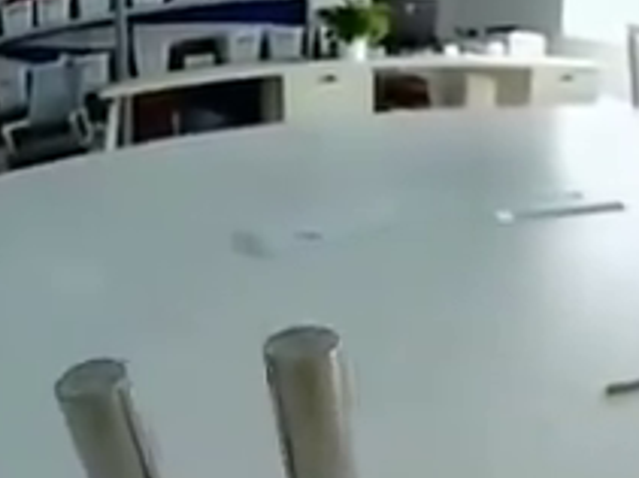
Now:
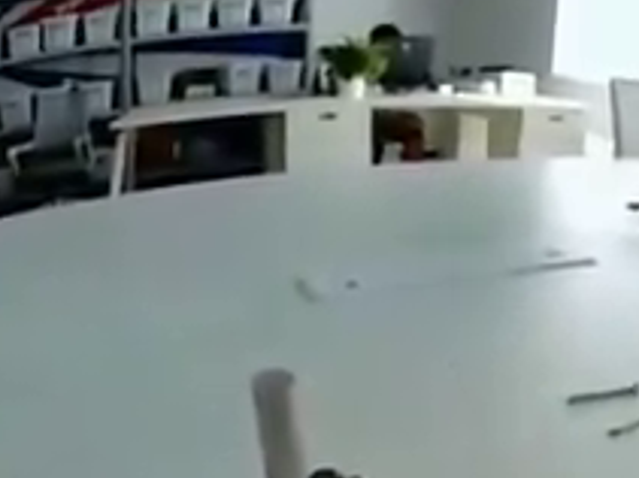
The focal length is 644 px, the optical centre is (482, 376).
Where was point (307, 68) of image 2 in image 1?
[308, 33]
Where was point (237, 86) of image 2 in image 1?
[237, 54]
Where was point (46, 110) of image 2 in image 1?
[42, 86]
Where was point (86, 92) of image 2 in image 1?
[81, 66]
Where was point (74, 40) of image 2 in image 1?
[68, 14]
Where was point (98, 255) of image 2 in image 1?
[36, 219]
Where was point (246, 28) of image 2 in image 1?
out of view
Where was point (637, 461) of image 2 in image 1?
out of view
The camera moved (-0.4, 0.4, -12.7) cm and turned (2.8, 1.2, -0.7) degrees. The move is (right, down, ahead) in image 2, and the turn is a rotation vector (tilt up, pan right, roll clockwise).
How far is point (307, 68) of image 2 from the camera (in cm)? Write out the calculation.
Match in image 1: (308, 33)
Lens distortion: too large to triangulate
Depth by eye ≈ 451.0 cm
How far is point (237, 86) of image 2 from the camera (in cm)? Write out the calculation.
Match in image 1: (237, 54)
Lens distortion: too large to triangulate
Depth by eye ≈ 428.9 cm
